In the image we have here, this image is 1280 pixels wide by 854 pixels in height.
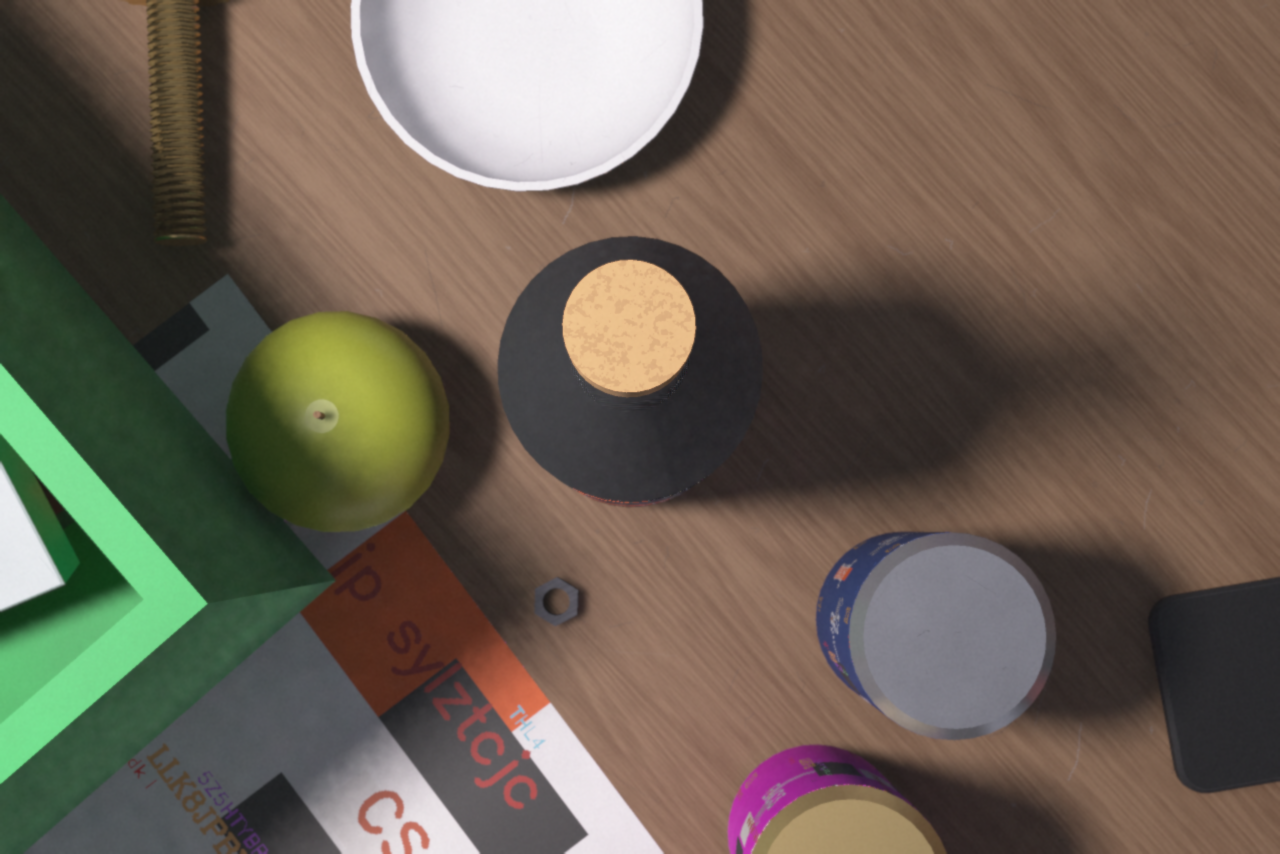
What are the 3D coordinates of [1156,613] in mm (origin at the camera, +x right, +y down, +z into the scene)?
(195, 70, 724)

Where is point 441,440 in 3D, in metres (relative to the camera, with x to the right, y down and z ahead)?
(-0.071, 0.005, 0.688)

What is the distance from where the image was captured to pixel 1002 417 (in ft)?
2.411

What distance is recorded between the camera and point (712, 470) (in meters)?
0.546

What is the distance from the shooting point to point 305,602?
71.5 centimetres

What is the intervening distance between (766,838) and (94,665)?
0.720 ft

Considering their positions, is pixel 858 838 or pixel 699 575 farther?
pixel 699 575

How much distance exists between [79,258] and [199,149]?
0.227 ft

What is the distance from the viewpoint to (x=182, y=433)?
68.2cm

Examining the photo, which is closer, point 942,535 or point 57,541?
point 942,535

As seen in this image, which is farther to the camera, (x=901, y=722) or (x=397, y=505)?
(x=397, y=505)

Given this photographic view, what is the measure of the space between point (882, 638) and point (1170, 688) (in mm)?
169

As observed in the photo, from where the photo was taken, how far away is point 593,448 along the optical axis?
0.520 meters

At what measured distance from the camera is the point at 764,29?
74.2 centimetres

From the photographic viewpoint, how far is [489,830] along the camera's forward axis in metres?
0.726

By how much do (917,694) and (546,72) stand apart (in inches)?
11.18

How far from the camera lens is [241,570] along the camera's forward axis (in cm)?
58.5
